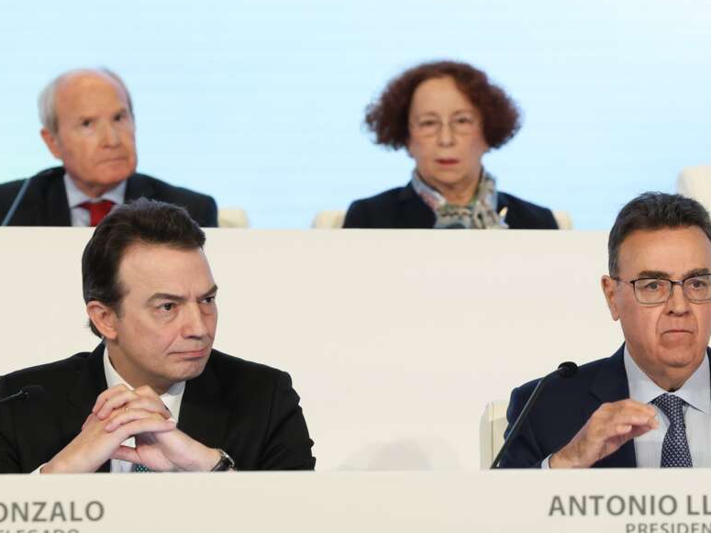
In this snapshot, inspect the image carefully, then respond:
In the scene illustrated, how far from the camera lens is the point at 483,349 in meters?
6.29

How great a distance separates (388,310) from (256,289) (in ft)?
0.97

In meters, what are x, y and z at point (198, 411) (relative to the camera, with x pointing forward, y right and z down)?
(4.64, -0.25, 0.23)

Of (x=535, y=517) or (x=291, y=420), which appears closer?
(x=535, y=517)

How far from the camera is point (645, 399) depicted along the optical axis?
4.59 metres

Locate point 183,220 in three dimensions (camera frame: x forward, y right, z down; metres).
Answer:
(4.69, -0.28, -0.07)

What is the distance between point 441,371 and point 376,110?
79.2 inches

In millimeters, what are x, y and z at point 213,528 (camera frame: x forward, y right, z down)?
(2983, -148, 273)

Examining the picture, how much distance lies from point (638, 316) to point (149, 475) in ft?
5.39

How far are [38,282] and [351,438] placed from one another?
31.0 inches

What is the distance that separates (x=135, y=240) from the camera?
183 inches

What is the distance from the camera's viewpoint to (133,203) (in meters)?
4.78

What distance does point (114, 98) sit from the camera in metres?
7.75

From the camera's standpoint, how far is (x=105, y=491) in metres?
2.97

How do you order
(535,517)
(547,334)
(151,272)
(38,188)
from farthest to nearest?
(38,188) > (547,334) > (151,272) > (535,517)

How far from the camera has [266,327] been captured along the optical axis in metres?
6.30

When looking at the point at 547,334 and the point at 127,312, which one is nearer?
the point at 127,312

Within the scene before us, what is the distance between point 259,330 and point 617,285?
1784mm

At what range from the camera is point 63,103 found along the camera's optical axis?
7.81m

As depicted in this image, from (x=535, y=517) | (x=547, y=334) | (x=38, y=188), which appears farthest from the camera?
(x=38, y=188)

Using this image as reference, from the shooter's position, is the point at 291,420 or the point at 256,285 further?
the point at 256,285

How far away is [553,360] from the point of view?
20.5 ft

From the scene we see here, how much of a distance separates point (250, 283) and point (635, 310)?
1986mm
